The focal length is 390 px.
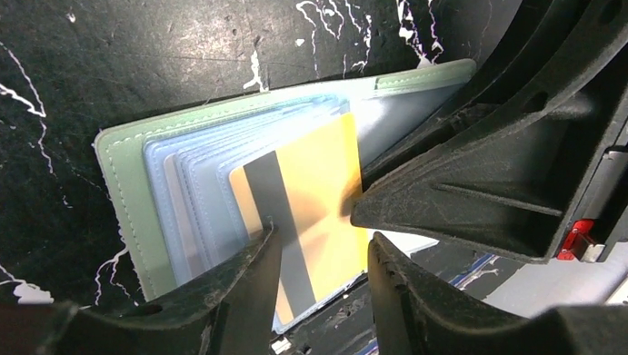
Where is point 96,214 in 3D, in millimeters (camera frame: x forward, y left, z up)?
(125, 68, -12)

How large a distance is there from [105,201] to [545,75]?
5.92 inches

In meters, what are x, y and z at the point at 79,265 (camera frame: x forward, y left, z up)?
(0.129, 0.076, -0.029)

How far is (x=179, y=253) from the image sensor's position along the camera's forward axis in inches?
5.27

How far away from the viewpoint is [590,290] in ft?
1.891

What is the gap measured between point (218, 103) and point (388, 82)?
72 mm

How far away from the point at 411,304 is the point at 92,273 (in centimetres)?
10.9

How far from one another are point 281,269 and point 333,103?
7.0 centimetres

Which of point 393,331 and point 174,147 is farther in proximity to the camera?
point 174,147

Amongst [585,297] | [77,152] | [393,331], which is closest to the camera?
[393,331]

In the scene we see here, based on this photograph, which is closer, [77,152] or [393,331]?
[393,331]

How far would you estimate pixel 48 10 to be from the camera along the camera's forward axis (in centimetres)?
9.8

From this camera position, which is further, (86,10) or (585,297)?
(585,297)

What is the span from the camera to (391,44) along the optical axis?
0.530 feet

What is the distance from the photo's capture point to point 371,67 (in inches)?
6.33

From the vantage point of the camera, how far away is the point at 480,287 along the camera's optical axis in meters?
0.317

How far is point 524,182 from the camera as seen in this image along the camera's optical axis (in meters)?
0.150

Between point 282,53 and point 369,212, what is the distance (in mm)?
68

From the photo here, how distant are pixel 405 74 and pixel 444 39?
0.028 meters

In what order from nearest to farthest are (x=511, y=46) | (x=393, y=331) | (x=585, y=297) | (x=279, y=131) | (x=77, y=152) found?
(x=393, y=331) → (x=77, y=152) → (x=279, y=131) → (x=511, y=46) → (x=585, y=297)

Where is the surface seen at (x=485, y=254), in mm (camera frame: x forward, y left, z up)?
(305, -136, -61)

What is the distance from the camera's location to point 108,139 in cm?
11.2

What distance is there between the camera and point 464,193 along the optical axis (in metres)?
0.149
